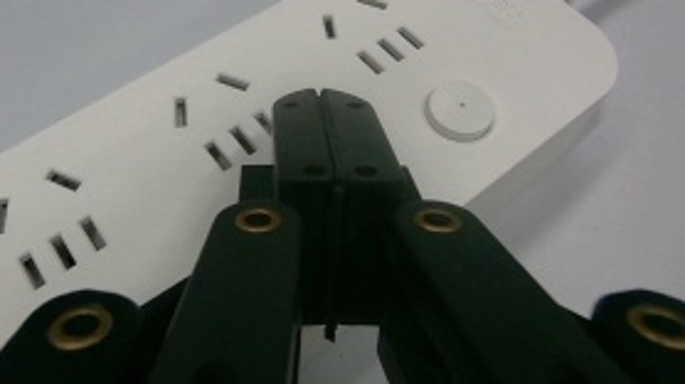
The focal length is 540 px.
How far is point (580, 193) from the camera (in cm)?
14.1
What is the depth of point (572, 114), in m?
0.12
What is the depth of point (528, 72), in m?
0.12
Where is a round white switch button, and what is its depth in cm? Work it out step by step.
Pixel: (459, 112)
Opposite edges: (425, 112), (494, 112)
Span in pixels = 494 - 425 = 69 px
Real span ≈ 1.5 cm
Distance = focal length * real span / span in pixels = 540 * 1.5 / 69 = 11.7 cm
